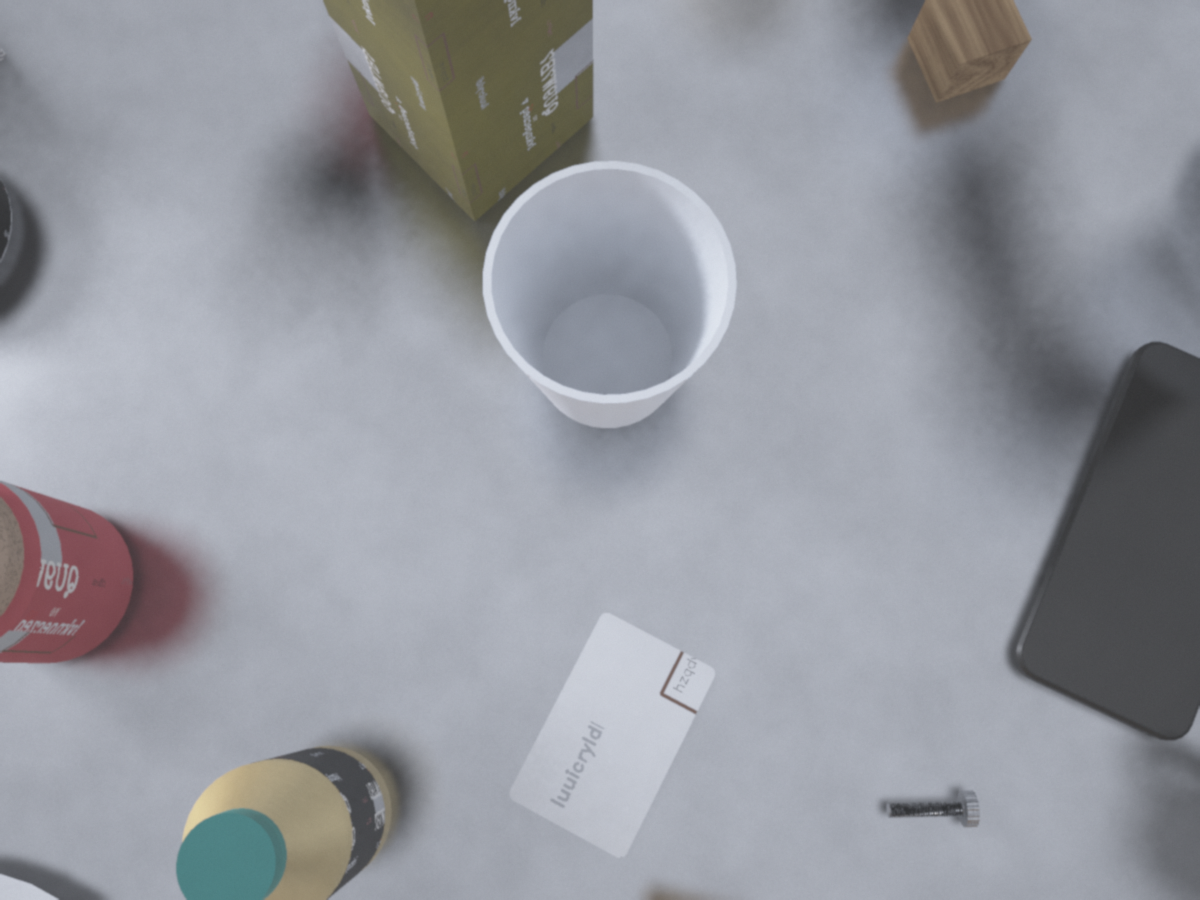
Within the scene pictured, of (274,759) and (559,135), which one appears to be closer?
(274,759)

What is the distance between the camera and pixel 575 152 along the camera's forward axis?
53.5 cm

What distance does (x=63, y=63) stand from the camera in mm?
543

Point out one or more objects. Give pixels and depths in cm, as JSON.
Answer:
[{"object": "cup", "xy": [609, 288], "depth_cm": 51.2}, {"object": "bottle", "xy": [285, 828], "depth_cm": 37.1}]

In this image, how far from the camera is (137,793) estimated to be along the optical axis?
0.481m

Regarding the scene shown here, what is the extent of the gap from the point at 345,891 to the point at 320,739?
0.061m

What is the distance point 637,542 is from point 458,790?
12.7cm

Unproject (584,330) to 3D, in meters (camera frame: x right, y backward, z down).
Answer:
(-0.007, -0.514, -0.053)

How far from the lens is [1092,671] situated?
0.483 meters

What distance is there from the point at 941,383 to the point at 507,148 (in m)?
0.214

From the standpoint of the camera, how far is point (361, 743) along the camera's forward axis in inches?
19.09

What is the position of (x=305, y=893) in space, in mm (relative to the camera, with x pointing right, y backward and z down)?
(-95, -379, 144)

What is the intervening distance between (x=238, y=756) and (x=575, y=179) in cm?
27.2

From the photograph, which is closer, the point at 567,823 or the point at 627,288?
the point at 567,823

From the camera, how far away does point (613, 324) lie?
0.515 metres

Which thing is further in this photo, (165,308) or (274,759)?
(165,308)

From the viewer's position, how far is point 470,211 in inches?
20.41

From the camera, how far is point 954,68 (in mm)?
511
